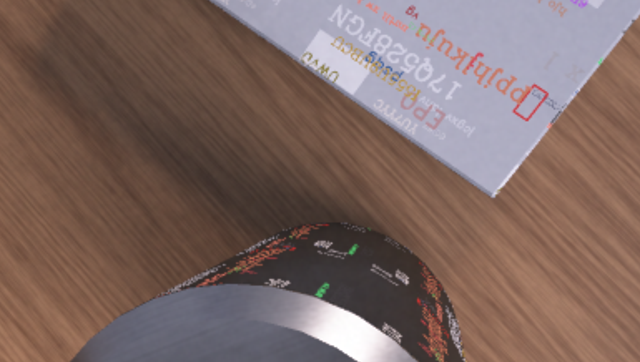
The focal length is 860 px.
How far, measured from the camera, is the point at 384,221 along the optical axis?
23.2 cm

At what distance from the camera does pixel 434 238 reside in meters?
0.230

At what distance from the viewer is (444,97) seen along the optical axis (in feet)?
0.674

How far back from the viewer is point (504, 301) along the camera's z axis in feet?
0.751

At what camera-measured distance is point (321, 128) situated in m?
0.233

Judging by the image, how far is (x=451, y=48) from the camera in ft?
0.672

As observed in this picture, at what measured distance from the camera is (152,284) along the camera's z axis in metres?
0.240
